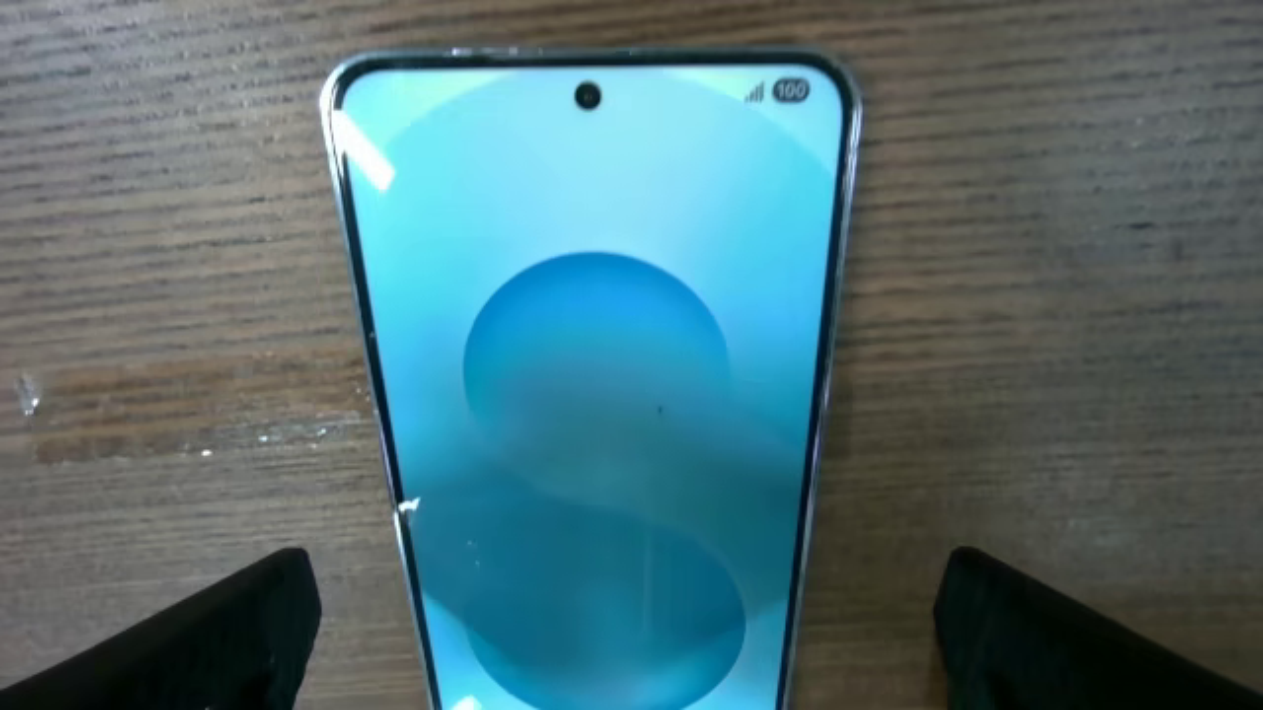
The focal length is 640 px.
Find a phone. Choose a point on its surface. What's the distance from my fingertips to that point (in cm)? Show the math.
Where the fingertips would meet: pixel (626, 582), depth ≈ 9.5 cm
Phone: pixel (594, 196), depth ≈ 9.4 cm
Ahead = object depth - fingertip depth = 9.4 - 9.5 = -0.1 cm
Right of the fingertips ≈ -0.5 cm
Down from the fingertips ≈ -5.7 cm
Total distance = √(ahead² + right² + down²) = √((-0.1)² + (-0.5)² + (-5.7)²) = 5.7 cm
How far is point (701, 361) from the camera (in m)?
0.10
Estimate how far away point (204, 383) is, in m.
0.11
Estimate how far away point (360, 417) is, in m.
0.11
